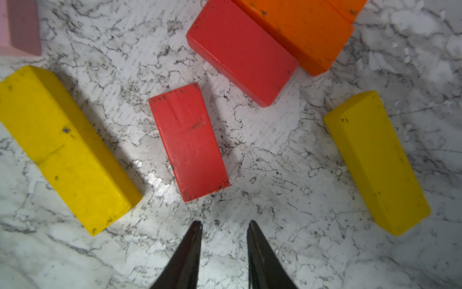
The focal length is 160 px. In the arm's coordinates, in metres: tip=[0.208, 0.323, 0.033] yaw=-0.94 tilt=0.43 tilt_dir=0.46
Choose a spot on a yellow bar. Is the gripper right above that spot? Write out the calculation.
Yellow bar: pixel (47, 123)
Going straight down, the gripper lands at: (224, 215)
Gap right in the picture ~ -0.097 m
Gap up in the picture ~ 0.059 m
Picture right, in the arm's axes = (cos(yaw), sin(yaw)) = (cos(-0.94), sin(-0.94)) = (0.590, -0.808)
Picture up, in the arm's axes = (-sin(yaw), cos(yaw)) = (0.808, 0.590)
Move = gap right * picture right + gap up * picture up = -0.097 * (0.590, -0.808) + 0.059 * (0.808, 0.590) = (-0.010, 0.113) m
Target = tip + move = (0.208, 0.323) + (-0.010, 0.113) = (0.198, 0.436) m
Length of the move = sqrt((-0.010)**2 + 0.113**2) = 0.113 m
Lined up (within 0.02 m)? 0.113 >= 0.02, so no
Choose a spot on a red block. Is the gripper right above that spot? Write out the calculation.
Red block: pixel (225, 36)
Going straight down, the gripper lands at: (224, 215)
Gap right in the picture ~ -0.001 m
Gap up in the picture ~ 0.104 m
Picture right, in the arm's axes = (cos(yaw), sin(yaw)) = (cos(-0.94), sin(-0.94)) = (0.590, -0.808)
Picture up, in the arm's axes = (-sin(yaw), cos(yaw)) = (0.808, 0.590)
Move = gap right * picture right + gap up * picture up = -0.001 * (0.590, -0.808) + 0.104 * (0.808, 0.590) = (0.083, 0.062) m
Target = tip + move = (0.208, 0.323) + (0.083, 0.062) = (0.291, 0.385) m
Length of the move = sqrt(0.083**2 + 0.062**2) = 0.104 m
Lined up (within 0.02 m)? 0.104 >= 0.02, so no
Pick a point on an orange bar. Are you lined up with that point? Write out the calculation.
Orange bar: pixel (307, 25)
Going straight down, the gripper lands at: (224, 215)
Gap right in the picture ~ 0.046 m
Gap up in the picture ~ 0.112 m
Picture right, in the arm's axes = (cos(yaw), sin(yaw)) = (cos(-0.94), sin(-0.94)) = (0.590, -0.808)
Picture up, in the arm's axes = (-sin(yaw), cos(yaw)) = (0.808, 0.590)
Move = gap right * picture right + gap up * picture up = 0.046 * (0.590, -0.808) + 0.112 * (0.808, 0.590) = (0.118, 0.029) m
Target = tip + move = (0.208, 0.323) + (0.118, 0.029) = (0.326, 0.352) m
Length of the move = sqrt(0.118**2 + 0.029**2) = 0.122 m
Lined up (within 0.02 m)? 0.122 >= 0.02, so no
